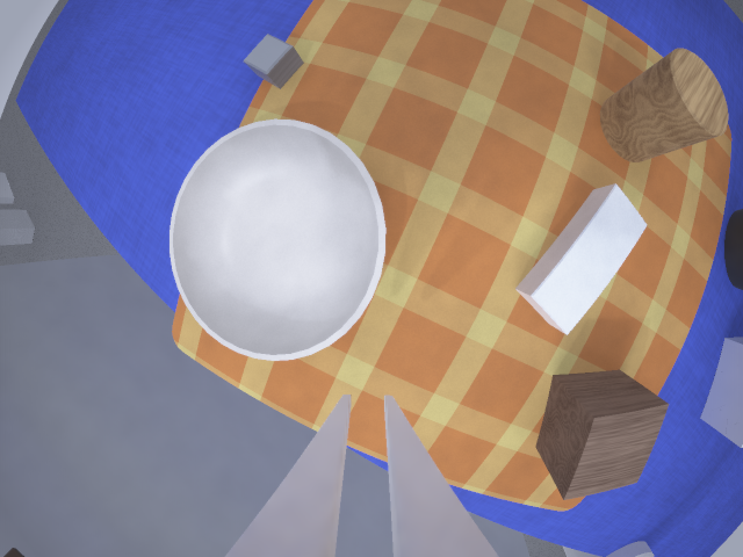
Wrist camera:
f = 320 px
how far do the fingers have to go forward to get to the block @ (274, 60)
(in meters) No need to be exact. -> About 0.04 m along the axis.
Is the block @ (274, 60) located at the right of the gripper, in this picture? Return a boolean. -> False
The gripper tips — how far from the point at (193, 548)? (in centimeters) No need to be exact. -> 41 cm.
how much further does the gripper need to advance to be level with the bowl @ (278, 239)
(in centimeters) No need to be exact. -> That'd be 6 cm.
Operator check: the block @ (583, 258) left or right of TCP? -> Right!
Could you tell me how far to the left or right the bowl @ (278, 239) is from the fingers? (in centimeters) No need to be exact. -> Around 5 cm to the left.
